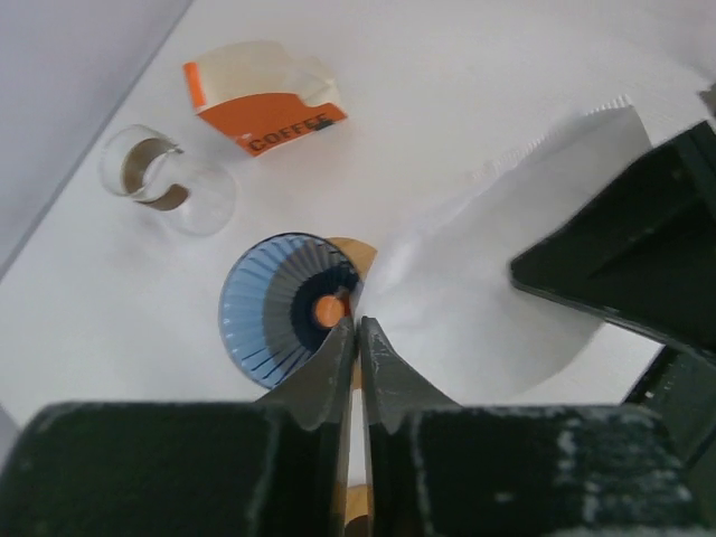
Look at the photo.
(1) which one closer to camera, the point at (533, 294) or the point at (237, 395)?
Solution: point at (533, 294)
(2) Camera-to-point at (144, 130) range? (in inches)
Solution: 16.6
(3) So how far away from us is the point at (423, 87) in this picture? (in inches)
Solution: 19.5
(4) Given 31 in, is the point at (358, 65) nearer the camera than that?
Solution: Yes
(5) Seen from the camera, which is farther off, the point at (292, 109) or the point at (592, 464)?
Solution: point at (292, 109)
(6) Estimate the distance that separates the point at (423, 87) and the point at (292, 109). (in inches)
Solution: 6.0
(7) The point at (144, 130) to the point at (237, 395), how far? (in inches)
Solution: 11.6
